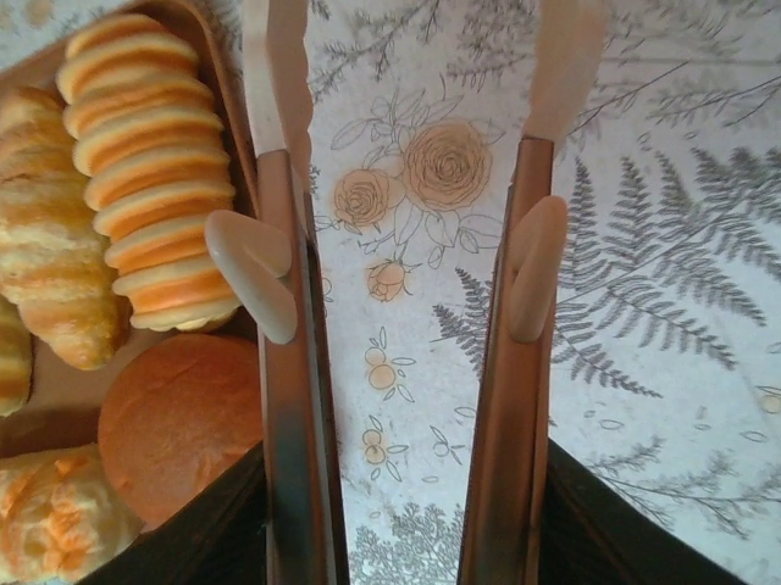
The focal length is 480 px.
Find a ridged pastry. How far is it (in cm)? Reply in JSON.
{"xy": [144, 171], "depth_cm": 19.9}
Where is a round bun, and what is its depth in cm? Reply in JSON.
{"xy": [177, 421], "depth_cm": 18.9}
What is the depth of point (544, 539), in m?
0.077
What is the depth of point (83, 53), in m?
0.208
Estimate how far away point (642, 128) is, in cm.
18.8
